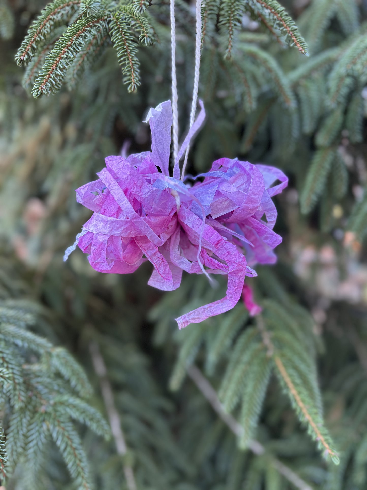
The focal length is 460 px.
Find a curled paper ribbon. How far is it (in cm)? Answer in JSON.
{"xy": [181, 216], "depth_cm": 22.6}
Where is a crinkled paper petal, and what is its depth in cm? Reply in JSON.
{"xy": [160, 134], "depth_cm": 22.9}
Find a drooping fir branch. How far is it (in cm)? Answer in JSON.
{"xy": [296, 376], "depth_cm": 30.9}
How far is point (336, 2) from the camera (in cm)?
43.0
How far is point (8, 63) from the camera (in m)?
0.40
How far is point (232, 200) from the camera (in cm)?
22.6
